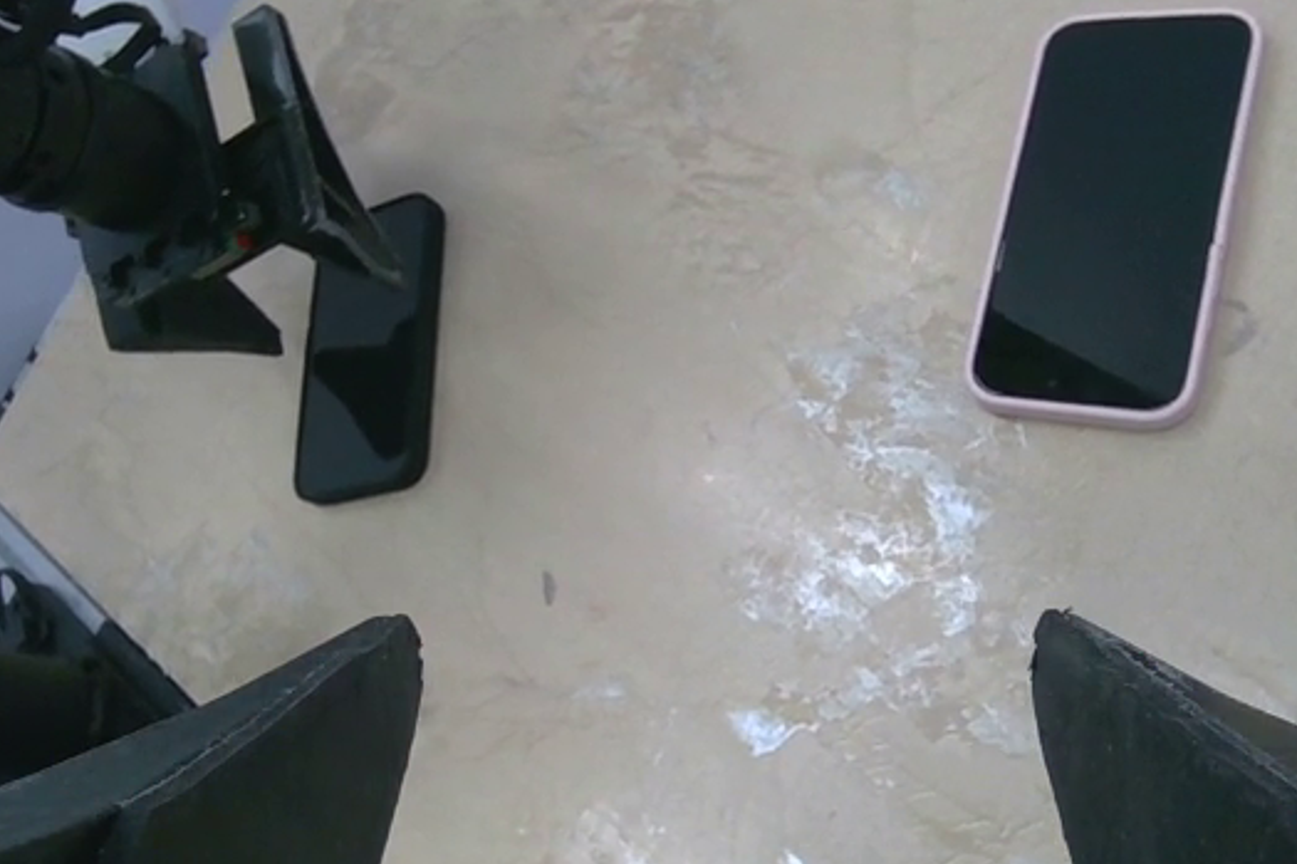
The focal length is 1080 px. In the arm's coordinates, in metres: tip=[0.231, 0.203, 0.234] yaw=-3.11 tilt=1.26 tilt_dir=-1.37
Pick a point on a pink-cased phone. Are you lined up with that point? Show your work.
Pink-cased phone: pixel (1060, 412)
Going straight down, the gripper lands at: (1045, 843)
Error right in the picture ~ 0.024 m
Error up in the picture ~ 0.133 m
Picture right, in the arm's axes = (cos(yaw), sin(yaw)) = (cos(-3.11), sin(-3.11)) = (-1.000, -0.032)
Picture up, in the arm's axes = (-sin(yaw), cos(yaw)) = (0.032, -1.000)
Move = error right * picture right + error up * picture up = 0.024 * (-1.000, -0.032) + 0.133 * (0.032, -1.000) = (-0.020, -0.134) m
Target = tip + move = (0.231, 0.203) + (-0.020, -0.134) = (0.211, 0.069) m
Distance to move = sqrt((-0.020)**2 + (-0.134)**2) = 0.135 m
Lined up (within 0.02 m)? 0.135 >= 0.02, so no
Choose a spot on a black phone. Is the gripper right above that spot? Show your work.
Black phone: pixel (370, 382)
Going straight down, the gripper lands at: (1045, 843)
Error right in the picture ~ -0.280 m
Error up in the picture ~ 0.215 m
Picture right, in the arm's axes = (cos(yaw), sin(yaw)) = (cos(-3.11), sin(-3.11)) = (-1.000, -0.032)
Picture up, in the arm's axes = (-sin(yaw), cos(yaw)) = (0.032, -1.000)
Move = error right * picture right + error up * picture up = -0.280 * (-1.000, -0.032) + 0.215 * (0.032, -1.000) = (0.287, -0.206) m
Target = tip + move = (0.231, 0.203) + (0.287, -0.206) = (0.518, -0.003) m
Distance to move = sqrt(0.287**2 + (-0.206)**2) = 0.353 m
Lined up (within 0.02 m)? 0.353 >= 0.02, so no
